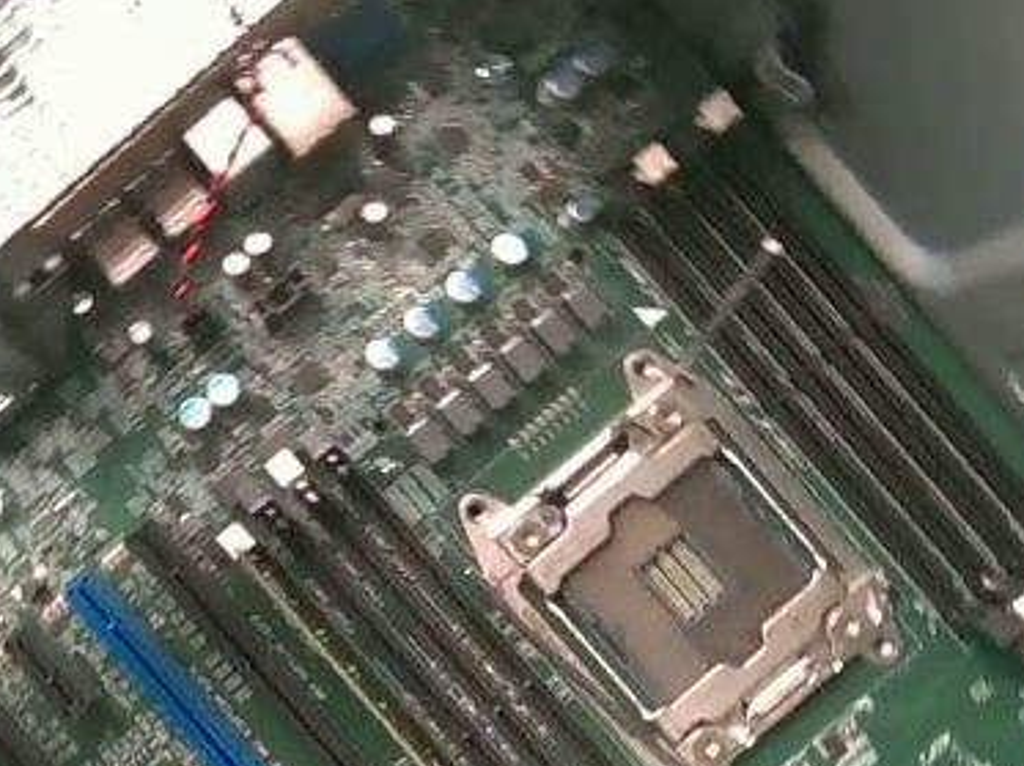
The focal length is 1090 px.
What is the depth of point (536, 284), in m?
0.277
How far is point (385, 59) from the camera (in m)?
0.276
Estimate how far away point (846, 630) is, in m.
0.270
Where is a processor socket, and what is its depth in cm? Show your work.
Location: (671, 561)
Edge pixels: (574, 454), (797, 708)
Span in the image = sqrt((797 - 574)**2 + (708 - 454)**2) = 338 px
True span ~ 8.5 cm
Distance from the camera = focal length * true span / span in the image = 1090 * 8.5 / 338 = 27.4 cm
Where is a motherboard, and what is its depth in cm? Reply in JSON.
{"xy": [531, 490], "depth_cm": 27.6}
